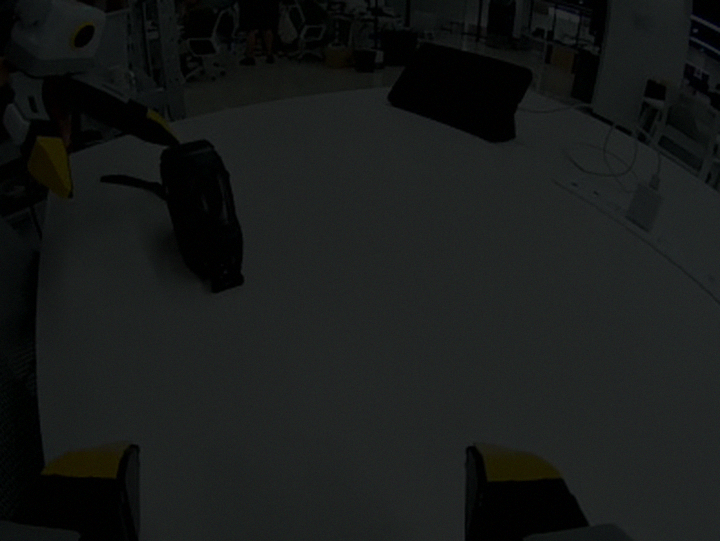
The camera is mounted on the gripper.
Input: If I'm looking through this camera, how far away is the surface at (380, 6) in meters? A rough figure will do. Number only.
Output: 4.67
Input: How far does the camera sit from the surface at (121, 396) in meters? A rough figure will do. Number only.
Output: 0.18
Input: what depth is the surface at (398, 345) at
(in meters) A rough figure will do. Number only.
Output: 0.23
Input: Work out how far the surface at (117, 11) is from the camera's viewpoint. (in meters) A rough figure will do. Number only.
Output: 0.84
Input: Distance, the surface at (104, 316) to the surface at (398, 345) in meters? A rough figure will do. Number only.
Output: 0.20
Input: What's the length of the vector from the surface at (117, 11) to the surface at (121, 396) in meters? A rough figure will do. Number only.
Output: 1.26
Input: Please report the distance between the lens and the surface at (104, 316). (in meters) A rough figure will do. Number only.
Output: 0.22
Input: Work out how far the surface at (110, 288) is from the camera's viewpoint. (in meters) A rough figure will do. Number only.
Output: 0.24
